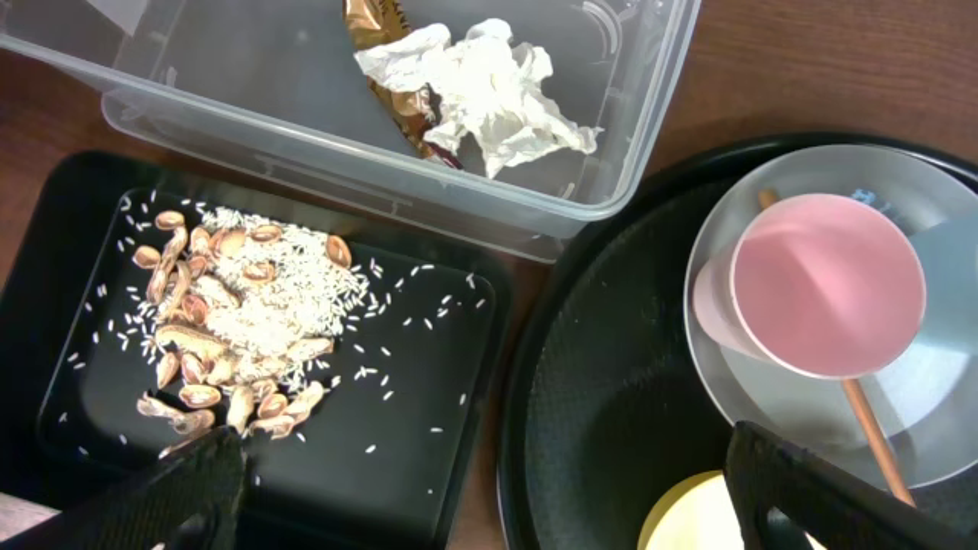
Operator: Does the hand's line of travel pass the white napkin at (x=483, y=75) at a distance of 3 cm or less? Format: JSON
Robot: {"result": false}
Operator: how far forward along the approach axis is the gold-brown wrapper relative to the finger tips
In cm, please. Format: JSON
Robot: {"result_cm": 22.8}
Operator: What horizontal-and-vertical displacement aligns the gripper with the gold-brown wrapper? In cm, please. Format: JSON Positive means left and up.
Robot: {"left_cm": 4.7, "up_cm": 3.1}
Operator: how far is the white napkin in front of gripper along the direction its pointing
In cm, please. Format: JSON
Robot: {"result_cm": 21.9}
